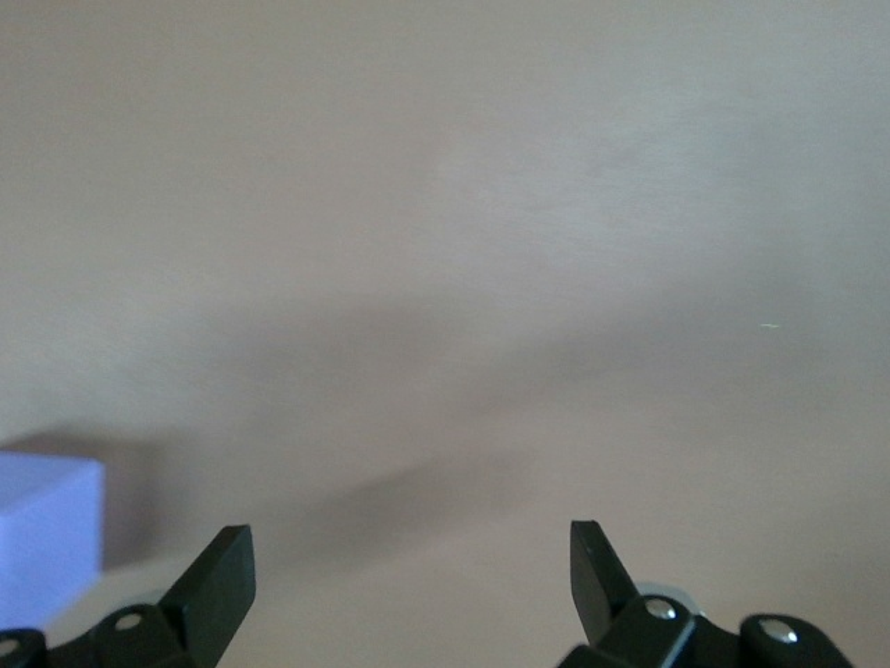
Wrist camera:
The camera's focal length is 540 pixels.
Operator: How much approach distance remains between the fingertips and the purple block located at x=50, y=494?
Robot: 0.065 metres.
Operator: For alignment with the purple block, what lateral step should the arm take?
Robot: Left: 0.159 metres.
